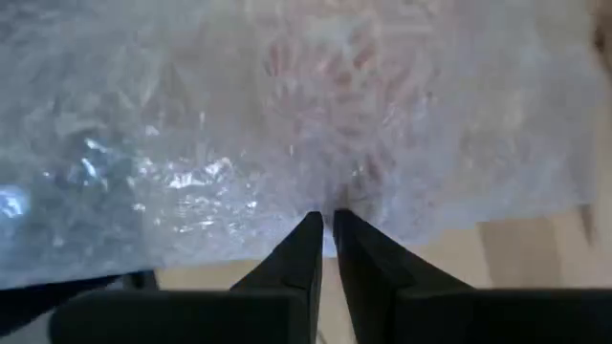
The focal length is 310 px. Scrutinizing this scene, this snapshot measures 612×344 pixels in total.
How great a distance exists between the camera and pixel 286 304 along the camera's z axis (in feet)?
0.11

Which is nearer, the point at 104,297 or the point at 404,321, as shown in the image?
the point at 104,297

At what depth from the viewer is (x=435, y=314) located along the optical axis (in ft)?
0.15

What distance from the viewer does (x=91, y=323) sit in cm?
3.4

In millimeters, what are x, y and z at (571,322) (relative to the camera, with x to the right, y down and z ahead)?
(30, 17, 35)

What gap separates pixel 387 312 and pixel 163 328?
1.71 inches

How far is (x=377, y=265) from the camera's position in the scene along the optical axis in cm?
6.7

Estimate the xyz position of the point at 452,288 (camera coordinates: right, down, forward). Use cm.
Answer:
(2.7, 2.1, 5.7)

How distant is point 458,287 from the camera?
0.194ft

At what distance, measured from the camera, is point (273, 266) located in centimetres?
6.5

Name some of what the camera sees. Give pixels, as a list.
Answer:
- sheet (286, 143)

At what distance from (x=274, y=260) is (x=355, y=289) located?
28 mm

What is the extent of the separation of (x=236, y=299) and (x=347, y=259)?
0.196 ft

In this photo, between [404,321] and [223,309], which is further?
[404,321]

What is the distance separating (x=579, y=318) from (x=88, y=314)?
5.5 cm

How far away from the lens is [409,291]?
55mm

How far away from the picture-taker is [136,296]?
0.110 ft
